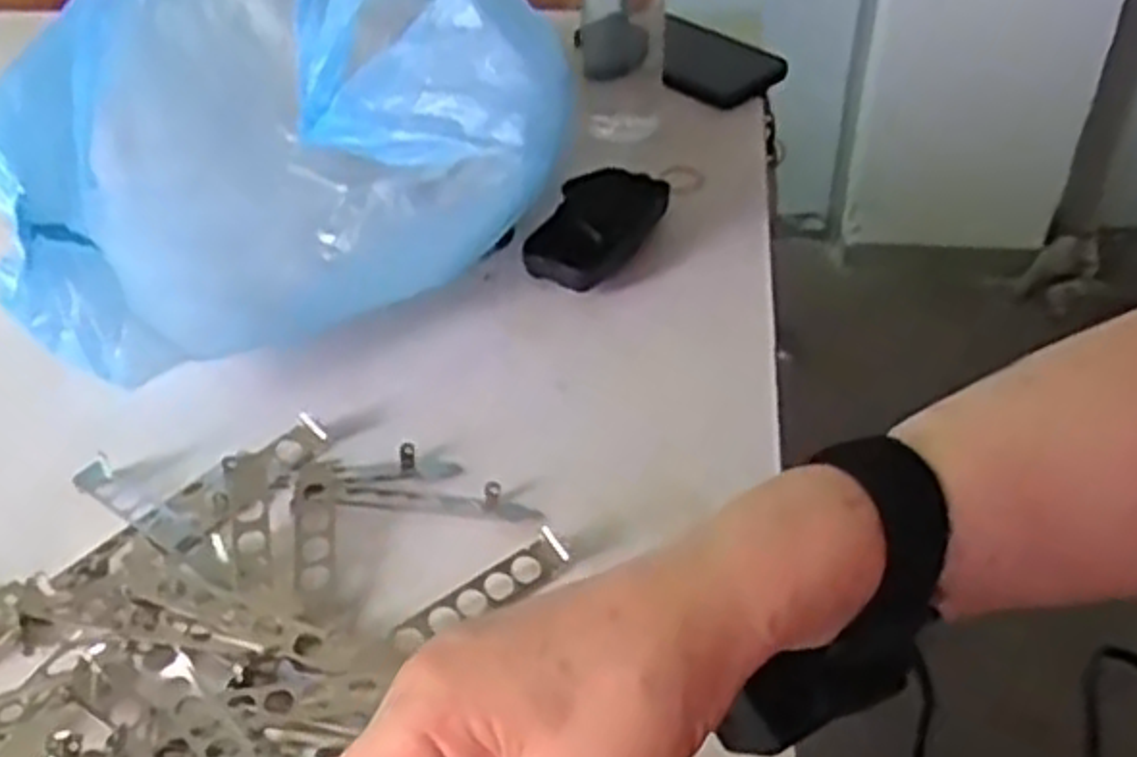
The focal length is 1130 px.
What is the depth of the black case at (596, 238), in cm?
69.0
